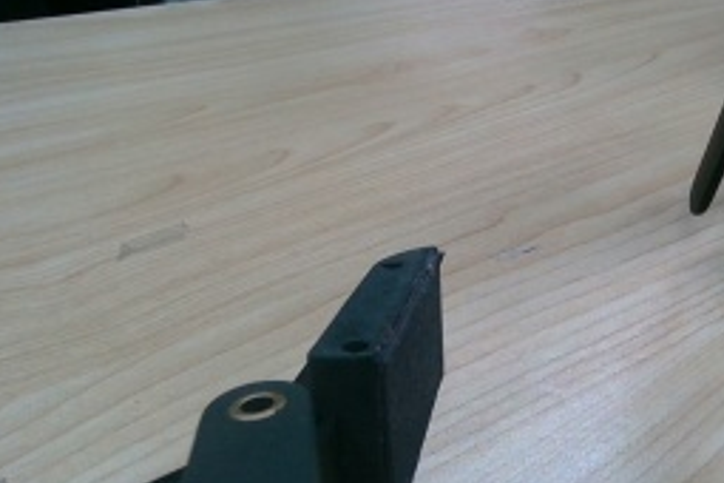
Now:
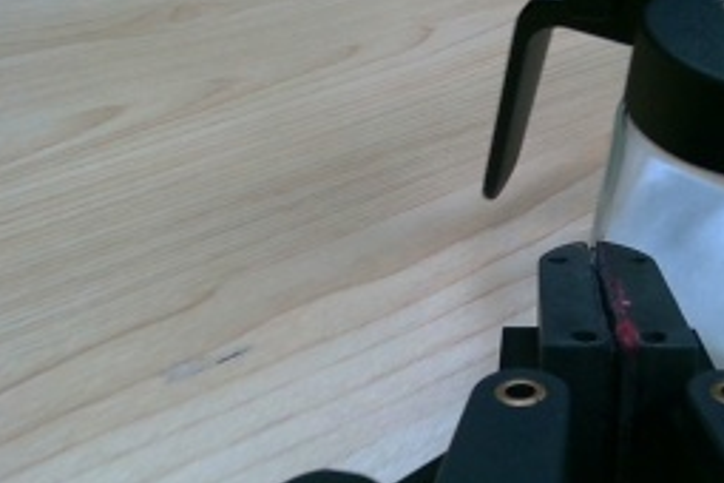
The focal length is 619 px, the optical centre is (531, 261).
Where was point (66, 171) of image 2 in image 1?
[375, 157]
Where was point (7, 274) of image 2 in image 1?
[370, 210]
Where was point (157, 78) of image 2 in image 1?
[406, 105]
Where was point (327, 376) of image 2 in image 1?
[594, 259]
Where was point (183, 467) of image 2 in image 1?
[526, 300]
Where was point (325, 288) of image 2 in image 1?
[572, 217]
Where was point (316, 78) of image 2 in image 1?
[513, 104]
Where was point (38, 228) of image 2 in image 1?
[375, 187]
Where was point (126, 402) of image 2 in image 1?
[477, 270]
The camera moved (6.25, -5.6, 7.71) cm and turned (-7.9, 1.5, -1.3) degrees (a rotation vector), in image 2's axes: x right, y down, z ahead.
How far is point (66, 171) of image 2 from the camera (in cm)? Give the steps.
In image 1: (375, 157)
Lens distortion: small
Without the rotation = (375, 157) rotated by (7.9, -1.5, 1.3) degrees = (355, 62)
Parallax in x = 355 - 66 = 289 px
Pixels from centre = 355 - 531 = -176 px
Depth = (focal length * move right - pixels from centre * move ahead) / parallax = (619 * 6.25 - (-176) * 7.71) / 289 = (3868.75 - (-1356.96)) / 289 = 5225.71 / 289 = 18.1 cm
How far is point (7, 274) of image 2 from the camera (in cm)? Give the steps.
In image 1: (370, 210)
Lens distortion: small
Without the rotation = (370, 210) rotated by (7.9, -1.5, 1.3) degrees = (351, 118)
Parallax in x = 351 - 7 = 344 px
Pixels from centre = 351 - 531 = -180 px
Depth = (focal length * move right - pixels from centre * move ahead) / parallax = (619 * 6.25 - (-180) * 7.71) / 344 = (3868.75 - (-1387.8)) / 344 = 5256.55 / 344 = 15.3 cm
